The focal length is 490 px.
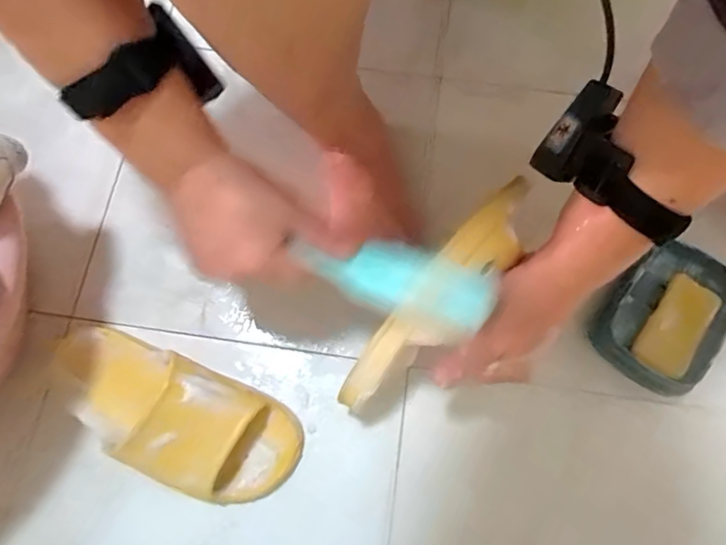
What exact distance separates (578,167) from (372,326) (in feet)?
0.642

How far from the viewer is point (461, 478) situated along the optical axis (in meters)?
0.444

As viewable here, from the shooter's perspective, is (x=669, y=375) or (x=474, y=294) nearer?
(x=474, y=294)

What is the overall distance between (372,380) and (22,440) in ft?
1.047

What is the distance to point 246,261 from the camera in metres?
0.337

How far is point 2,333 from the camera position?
1.140ft

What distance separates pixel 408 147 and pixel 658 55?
0.934 feet

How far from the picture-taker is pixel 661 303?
1.494 feet

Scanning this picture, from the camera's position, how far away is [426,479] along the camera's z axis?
0.441m

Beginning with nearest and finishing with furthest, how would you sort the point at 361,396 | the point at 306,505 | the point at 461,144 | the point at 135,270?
the point at 361,396 < the point at 306,505 < the point at 135,270 < the point at 461,144

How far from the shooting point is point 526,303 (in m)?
0.338

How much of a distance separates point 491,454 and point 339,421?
0.143 meters

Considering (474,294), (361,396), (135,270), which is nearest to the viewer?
(474,294)

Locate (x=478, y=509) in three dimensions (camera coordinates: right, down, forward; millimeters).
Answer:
(102, 211, 437)

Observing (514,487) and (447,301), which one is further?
(514,487)

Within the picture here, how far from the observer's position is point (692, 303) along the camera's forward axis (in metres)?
0.451

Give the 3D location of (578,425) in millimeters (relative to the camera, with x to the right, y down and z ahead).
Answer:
(200, 142, 456)

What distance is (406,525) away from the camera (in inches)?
16.78

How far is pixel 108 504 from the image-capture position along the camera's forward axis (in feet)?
1.430

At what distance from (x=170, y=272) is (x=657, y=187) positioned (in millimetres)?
420

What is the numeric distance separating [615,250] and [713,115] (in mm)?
93

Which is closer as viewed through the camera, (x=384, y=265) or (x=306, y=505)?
(x=384, y=265)

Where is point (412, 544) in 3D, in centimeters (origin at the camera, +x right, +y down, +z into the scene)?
(4.3, 23.4, 42.2)
